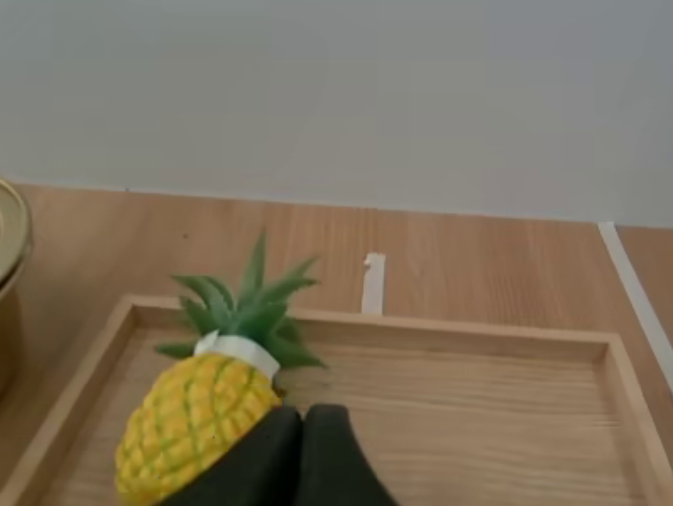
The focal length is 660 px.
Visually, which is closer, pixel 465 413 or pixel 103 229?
pixel 465 413

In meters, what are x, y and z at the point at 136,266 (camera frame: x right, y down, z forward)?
(-0.124, 0.008, 0.416)

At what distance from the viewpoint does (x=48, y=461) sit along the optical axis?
0.888 feet

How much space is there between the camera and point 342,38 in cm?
41.4

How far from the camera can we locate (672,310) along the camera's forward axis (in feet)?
1.262

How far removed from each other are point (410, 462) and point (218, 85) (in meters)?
0.280

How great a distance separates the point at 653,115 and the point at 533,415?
235mm

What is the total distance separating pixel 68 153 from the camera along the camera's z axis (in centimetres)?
48.3

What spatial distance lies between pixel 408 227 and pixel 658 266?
17.1cm

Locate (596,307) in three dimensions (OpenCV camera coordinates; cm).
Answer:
(15.7, 3.3, 38.7)

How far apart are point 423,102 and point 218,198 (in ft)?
0.540

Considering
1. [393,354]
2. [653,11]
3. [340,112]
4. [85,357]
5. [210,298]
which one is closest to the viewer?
[210,298]

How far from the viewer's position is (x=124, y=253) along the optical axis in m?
0.428

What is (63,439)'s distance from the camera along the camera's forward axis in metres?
0.282

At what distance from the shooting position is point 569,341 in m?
0.330

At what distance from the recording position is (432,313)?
38.1 cm

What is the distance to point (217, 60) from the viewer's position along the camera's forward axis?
0.431m

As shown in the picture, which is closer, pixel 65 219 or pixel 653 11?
pixel 653 11

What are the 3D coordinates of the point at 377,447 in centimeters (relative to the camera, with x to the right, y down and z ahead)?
(1.9, 8.6, 28.9)

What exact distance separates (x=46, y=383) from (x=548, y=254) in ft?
1.018

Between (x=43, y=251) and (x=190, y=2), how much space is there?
0.182 meters

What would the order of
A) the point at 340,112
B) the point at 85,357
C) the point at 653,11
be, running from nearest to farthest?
1. the point at 85,357
2. the point at 653,11
3. the point at 340,112

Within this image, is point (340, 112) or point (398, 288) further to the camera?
point (340, 112)
